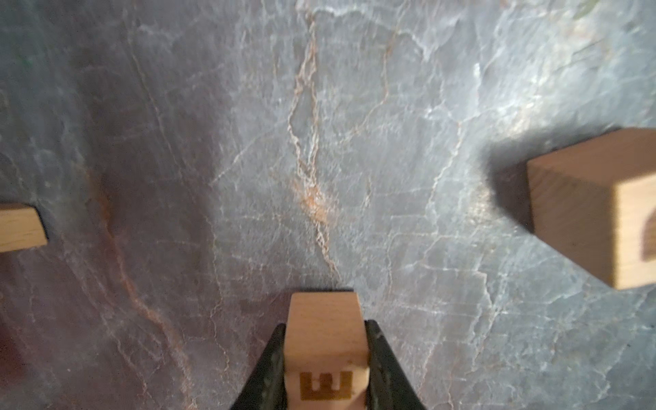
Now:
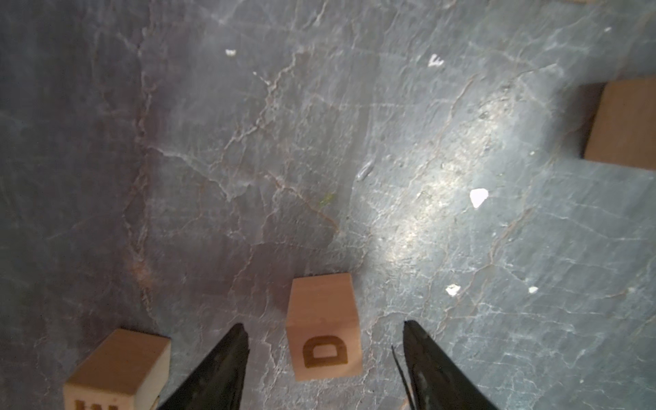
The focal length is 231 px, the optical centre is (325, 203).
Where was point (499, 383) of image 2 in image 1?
out of view
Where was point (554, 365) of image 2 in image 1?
out of view
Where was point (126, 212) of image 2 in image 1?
[292, 121]
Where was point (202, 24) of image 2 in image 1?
out of view
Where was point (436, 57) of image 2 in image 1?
out of view
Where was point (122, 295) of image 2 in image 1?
[293, 238]
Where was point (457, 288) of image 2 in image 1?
out of view
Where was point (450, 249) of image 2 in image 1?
out of view
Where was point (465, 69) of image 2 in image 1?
out of view
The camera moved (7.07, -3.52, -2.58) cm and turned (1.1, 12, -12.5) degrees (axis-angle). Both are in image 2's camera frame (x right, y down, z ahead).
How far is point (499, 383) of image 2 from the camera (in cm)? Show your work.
Same point in image 1: out of view, so can't triangulate
Estimated depth ≈ 14.6 cm
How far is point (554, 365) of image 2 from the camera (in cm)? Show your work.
Same point in image 1: out of view, so can't triangulate
Estimated depth ≈ 14.2 cm
